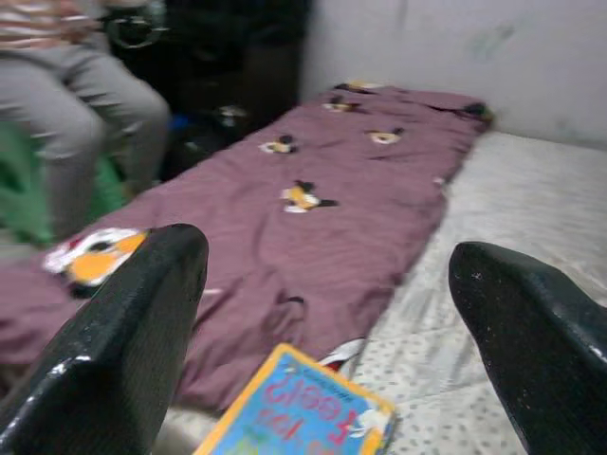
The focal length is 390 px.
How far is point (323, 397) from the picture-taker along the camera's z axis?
44.6 centimetres

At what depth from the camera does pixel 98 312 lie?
61 mm

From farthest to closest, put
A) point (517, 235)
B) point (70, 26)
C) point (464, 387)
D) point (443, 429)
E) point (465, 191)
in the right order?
point (70, 26) > point (465, 191) > point (517, 235) > point (464, 387) > point (443, 429)

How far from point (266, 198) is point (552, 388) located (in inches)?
30.50

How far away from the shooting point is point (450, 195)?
0.89 meters

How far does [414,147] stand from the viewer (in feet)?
3.44

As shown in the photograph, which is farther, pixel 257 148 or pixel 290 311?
pixel 257 148

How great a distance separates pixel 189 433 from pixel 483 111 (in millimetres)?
1187

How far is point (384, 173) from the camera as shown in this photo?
92.9 centimetres

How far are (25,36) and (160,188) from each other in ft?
1.85

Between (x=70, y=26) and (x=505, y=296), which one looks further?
(x=70, y=26)

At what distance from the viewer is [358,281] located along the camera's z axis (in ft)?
1.95

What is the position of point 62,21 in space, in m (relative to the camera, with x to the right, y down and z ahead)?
(-0.653, -0.560, 1.035)

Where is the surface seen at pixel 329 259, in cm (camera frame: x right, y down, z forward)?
(4.1, 5.2, 65.4)

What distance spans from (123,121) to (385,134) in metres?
0.75

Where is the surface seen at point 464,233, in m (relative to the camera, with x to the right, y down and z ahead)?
(0.318, 0.010, 0.768)

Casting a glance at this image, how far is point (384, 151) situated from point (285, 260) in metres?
0.52

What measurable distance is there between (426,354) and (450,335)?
5.5 cm

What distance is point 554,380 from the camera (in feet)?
0.21

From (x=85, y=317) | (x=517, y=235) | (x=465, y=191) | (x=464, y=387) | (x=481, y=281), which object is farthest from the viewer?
(x=465, y=191)

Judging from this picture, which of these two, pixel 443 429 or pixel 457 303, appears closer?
pixel 457 303

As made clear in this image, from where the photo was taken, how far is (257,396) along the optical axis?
44.0 centimetres

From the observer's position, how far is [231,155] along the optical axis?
1018mm
